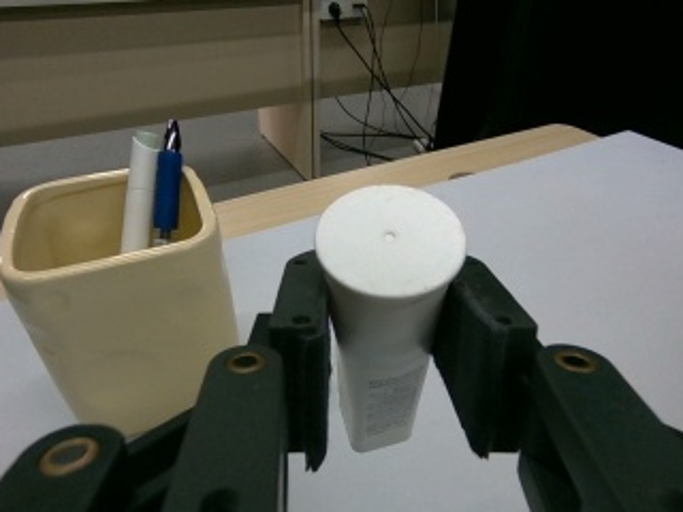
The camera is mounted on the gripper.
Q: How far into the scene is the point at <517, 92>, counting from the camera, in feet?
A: about 4ft
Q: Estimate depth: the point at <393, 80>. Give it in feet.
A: about 6ft
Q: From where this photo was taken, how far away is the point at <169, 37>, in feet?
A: about 5ft
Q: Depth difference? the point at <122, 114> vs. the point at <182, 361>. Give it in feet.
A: about 4ft
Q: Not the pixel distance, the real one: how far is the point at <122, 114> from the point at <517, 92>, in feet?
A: about 4ft
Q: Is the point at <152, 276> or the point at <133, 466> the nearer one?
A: the point at <133, 466>
